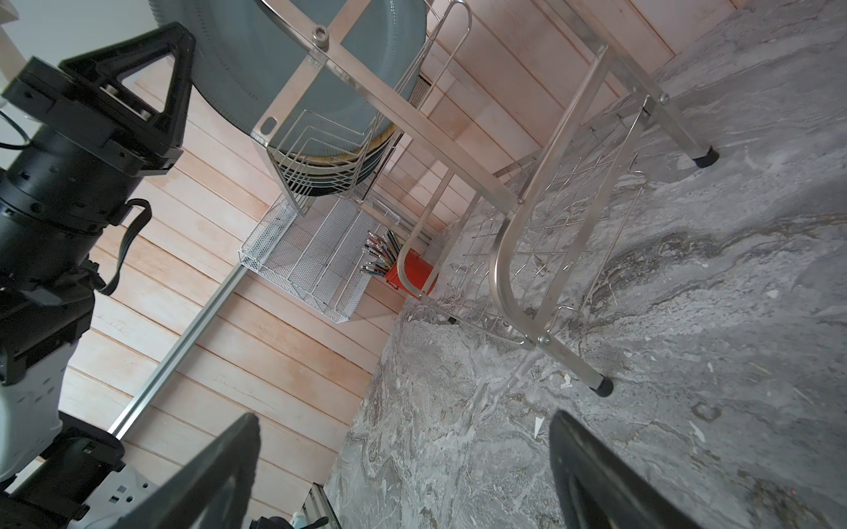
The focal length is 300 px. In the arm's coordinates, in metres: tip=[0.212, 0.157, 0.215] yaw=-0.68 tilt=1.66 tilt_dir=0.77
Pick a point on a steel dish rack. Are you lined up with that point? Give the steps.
Steel dish rack: at (507, 258)
Going straight down, the gripper lands: below the image
Error right in the image ≈ 0.053 m
Error up in the image ≈ 0.144 m
Image right, in the arm's axes = (cos(yaw), sin(yaw)) = (cos(-0.68), sin(-0.68)) = (0.778, -0.629)
Image up, in the arm's axes = (-sin(yaw), cos(yaw)) = (0.629, 0.778)
Move = error right × image right + error up × image up = 0.053 × (0.778, -0.629) + 0.144 × (0.629, 0.778) = (0.132, 0.079) m
New position = tip + move = (0.212, 0.157) + (0.132, 0.079) = (0.344, 0.236) m
Distance to move = √(0.132² + 0.079²) = 0.154 m
Lined up (within 0.02 m)? 0.154 ≥ 0.02, so no
